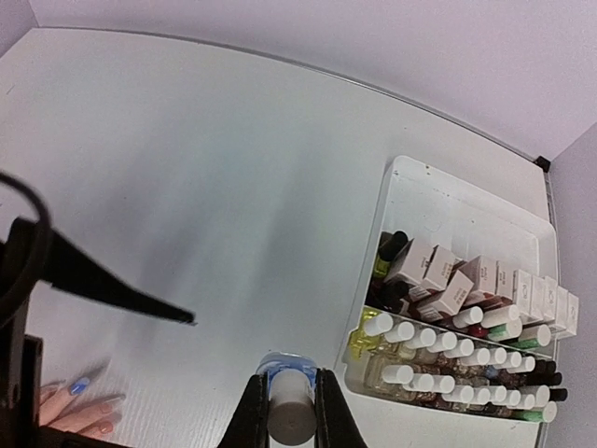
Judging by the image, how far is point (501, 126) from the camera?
45.1 cm

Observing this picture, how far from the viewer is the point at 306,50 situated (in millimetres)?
461

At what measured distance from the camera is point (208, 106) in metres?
0.401

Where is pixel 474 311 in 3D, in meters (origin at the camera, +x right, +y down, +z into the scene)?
(0.166, 0.079, 0.253)

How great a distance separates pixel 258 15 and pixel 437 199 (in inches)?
14.81

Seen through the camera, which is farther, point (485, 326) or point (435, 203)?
point (435, 203)

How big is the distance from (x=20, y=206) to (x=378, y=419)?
486 mm

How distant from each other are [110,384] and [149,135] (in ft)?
0.965

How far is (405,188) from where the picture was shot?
0.378 meters

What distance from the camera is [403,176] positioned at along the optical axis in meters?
0.382

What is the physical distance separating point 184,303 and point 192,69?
0.342 metres

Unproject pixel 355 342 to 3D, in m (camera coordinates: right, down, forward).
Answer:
(0.058, 0.106, 0.274)

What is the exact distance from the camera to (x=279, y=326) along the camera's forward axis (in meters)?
0.298

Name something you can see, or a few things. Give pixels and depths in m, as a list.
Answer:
- white plastic bottle tray [438, 205]: 0.374 m

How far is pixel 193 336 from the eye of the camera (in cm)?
28.4

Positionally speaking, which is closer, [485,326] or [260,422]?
[260,422]

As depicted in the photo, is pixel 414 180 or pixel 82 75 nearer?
pixel 414 180

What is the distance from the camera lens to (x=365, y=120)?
421mm
